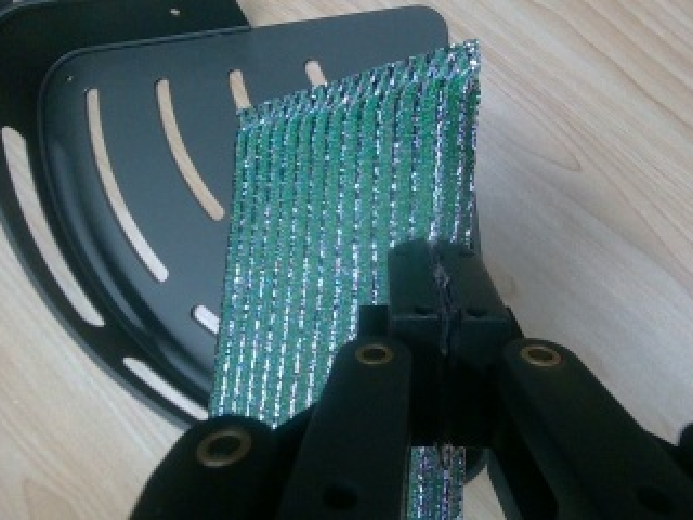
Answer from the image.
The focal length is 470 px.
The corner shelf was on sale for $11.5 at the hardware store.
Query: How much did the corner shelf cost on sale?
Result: $11.5
Query: what depth is pixel (139,237) at
Result: About 9.6 in
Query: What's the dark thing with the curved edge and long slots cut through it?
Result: A corner tray
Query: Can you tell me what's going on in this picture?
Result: A black robotic gripper is at a shiny green and silver striped scouring pad, which lies partly over a black slotted corner tray on a light wood-grain surface.
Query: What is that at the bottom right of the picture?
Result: A black gripper
